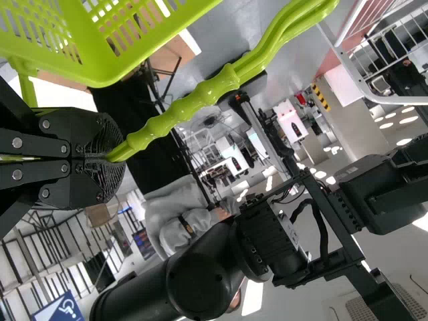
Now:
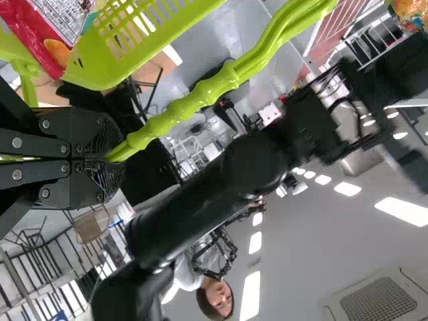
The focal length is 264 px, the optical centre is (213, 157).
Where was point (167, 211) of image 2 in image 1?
moved
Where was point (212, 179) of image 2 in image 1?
moved
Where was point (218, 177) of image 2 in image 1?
moved
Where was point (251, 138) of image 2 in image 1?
moved
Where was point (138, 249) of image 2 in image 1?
moved
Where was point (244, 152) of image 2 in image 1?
moved
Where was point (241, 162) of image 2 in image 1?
moved
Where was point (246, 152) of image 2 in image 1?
moved
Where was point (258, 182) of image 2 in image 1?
moved
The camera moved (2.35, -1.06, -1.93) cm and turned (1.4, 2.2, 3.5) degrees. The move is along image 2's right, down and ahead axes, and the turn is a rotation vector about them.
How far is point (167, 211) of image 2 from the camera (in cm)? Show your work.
Match in image 1: it moved, so can't triangulate
Estimated depth ≈ 32.1 cm
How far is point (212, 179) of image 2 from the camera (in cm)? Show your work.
Match in image 1: it moved, so can't triangulate
Estimated depth ≈ 31.1 cm
